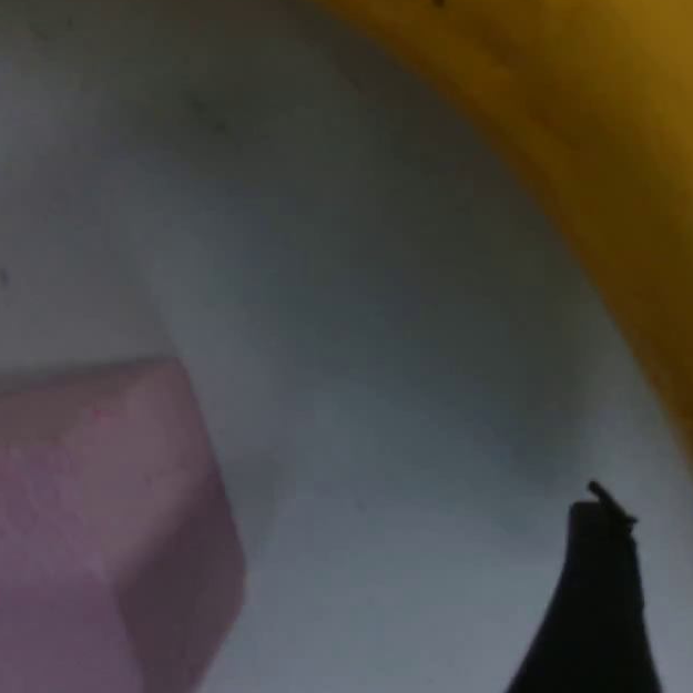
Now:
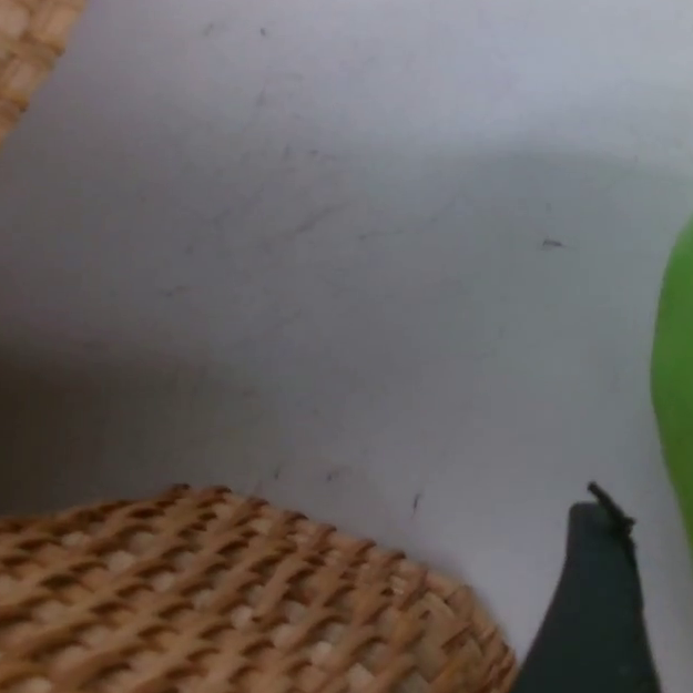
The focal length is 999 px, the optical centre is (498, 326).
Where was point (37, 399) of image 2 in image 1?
out of view
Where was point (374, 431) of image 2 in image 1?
out of view
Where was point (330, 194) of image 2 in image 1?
out of view
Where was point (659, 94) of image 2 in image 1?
out of view
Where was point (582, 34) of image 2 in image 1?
out of view
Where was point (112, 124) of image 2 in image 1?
out of view
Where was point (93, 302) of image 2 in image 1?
out of view
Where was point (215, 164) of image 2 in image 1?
out of view
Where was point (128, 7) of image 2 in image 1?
out of view
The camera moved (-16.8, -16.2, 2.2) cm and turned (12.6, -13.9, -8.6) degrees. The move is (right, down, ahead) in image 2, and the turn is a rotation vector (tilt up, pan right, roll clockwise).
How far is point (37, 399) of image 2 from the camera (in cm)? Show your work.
Same point in image 1: out of view, so can't triangulate
Depth by eye ≈ 18.0 cm
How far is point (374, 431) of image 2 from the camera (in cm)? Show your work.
Same point in image 1: out of view, so can't triangulate
Depth by eye ≈ 16.4 cm
